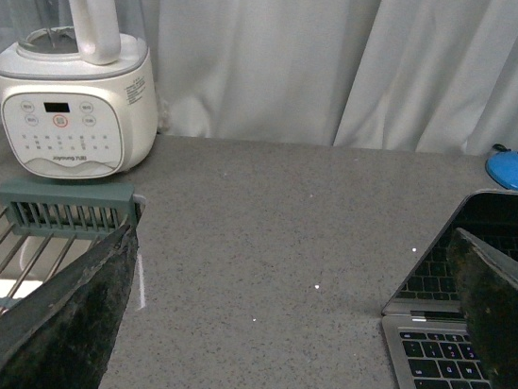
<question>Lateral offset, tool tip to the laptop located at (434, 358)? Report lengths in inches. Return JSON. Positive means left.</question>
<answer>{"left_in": -6.5}</answer>
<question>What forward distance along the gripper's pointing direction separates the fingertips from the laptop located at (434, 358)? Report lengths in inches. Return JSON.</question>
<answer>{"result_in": 5.6}</answer>
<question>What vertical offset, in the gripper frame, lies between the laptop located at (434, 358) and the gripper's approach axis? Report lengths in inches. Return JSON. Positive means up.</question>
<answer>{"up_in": -10.7}</answer>
